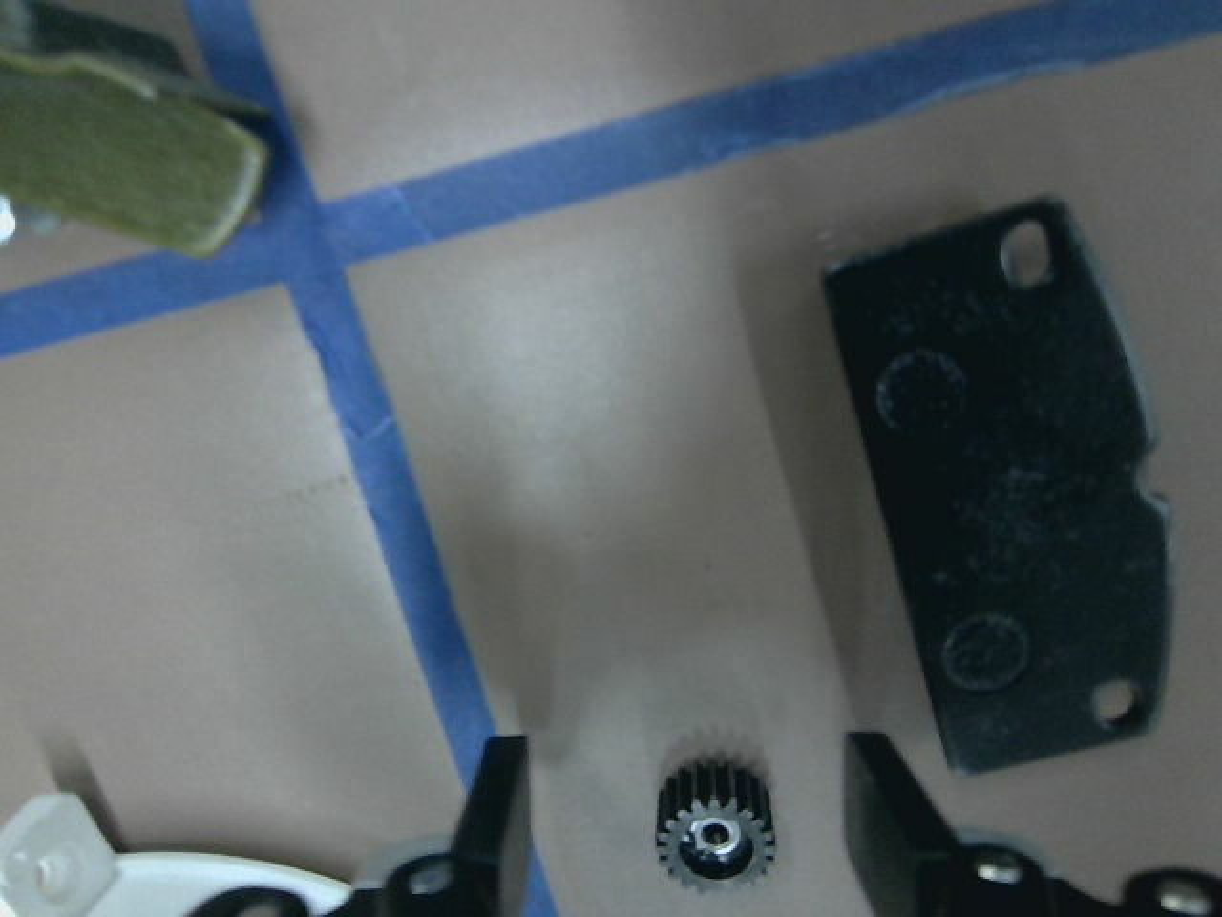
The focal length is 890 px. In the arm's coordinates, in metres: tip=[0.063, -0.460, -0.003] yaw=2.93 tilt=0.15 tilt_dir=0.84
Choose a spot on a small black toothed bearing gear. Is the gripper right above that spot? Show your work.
Small black toothed bearing gear: at (715, 810)
Spot straight below the gripper: (684, 774)
Error right in the image ≈ 0.005 m
Error up in the image ≈ -0.005 m
Image right, in the arm's axes = (cos(yaw), sin(yaw)) = (cos(2.93), sin(2.93)) = (-0.978, 0.210)
Image up, in the arm's axes = (-sin(yaw), cos(yaw)) = (-0.210, -0.978)
Move = error right · image right + error up · image up = 0.005 · (-0.978, 0.210) + (-0.005) · (-0.210, -0.978) = (-0.004, 0.006) m
Goal = tip + move = (0.063, -0.460) + (-0.004, 0.006) = (0.059, -0.454) m
Length of the move = √((-0.004)² + 0.006²) = 0.007 m
Lined up (within 0.02 m)? 0.007 < 0.02, so yes
